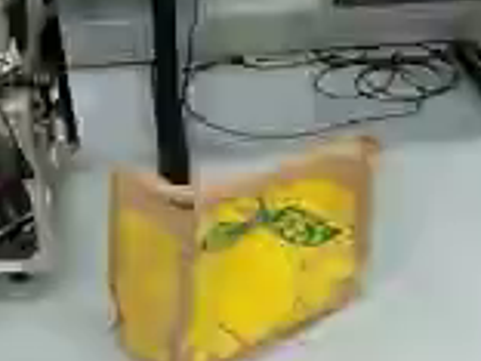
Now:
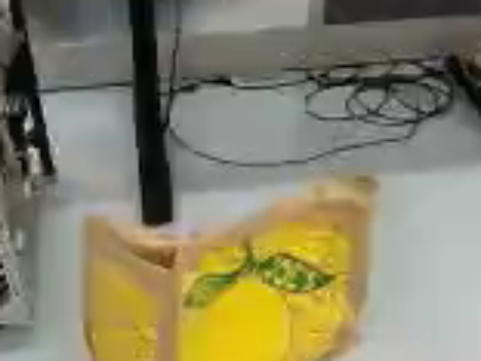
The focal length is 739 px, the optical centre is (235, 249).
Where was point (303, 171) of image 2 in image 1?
[313, 139]
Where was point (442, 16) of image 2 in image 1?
[446, 0]
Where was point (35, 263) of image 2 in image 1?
[60, 220]
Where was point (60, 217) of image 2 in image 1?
[83, 178]
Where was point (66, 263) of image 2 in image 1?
[91, 216]
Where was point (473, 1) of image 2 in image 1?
out of view
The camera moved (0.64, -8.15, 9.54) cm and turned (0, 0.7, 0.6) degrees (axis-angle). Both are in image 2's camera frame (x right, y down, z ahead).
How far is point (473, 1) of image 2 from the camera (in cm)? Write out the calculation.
In image 1: out of view, so can't triangulate
Depth by eye ≈ 201.6 cm
